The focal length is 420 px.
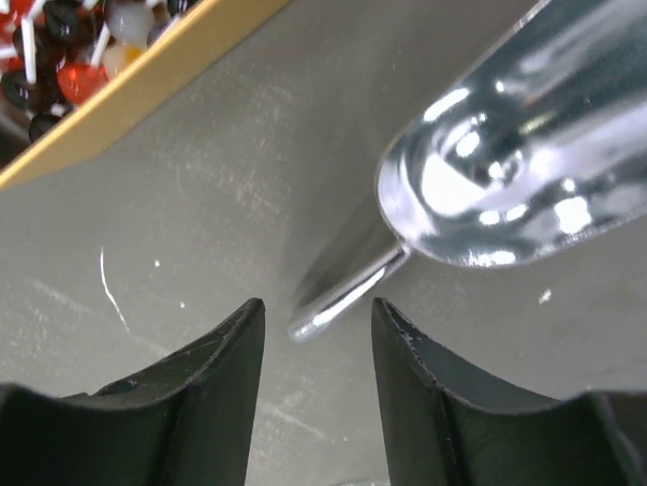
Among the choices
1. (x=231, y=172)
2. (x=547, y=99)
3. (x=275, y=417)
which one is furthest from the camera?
(x=275, y=417)

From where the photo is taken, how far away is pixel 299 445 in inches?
8.26

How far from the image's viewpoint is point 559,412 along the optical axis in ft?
0.125

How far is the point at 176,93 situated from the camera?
0.146m

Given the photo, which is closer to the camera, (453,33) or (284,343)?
(453,33)

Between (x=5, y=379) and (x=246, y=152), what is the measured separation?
0.585 ft

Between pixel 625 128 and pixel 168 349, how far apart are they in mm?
195

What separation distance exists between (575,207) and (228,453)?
0.129 metres

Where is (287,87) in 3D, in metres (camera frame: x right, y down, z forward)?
(-0.012, -0.052, 0.141)

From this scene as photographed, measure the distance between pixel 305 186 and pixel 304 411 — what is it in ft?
0.365

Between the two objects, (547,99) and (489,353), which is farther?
(489,353)

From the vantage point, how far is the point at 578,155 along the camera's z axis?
130mm

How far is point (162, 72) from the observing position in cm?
11.4

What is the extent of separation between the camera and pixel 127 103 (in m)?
0.119

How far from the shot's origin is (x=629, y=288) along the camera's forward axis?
0.157 meters

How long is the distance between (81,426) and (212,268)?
0.134m

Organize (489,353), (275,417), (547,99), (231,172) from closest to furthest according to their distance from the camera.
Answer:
(547,99)
(231,172)
(489,353)
(275,417)

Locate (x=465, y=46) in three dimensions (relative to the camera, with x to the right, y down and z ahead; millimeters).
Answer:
(44, -61, 131)

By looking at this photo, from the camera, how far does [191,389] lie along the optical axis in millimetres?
71

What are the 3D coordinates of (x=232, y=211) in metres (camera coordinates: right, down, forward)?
(-0.035, -0.012, 0.162)

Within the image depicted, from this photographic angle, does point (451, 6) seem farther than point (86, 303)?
No

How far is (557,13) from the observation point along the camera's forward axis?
12.2 cm

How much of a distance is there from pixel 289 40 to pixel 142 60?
5.5 cm
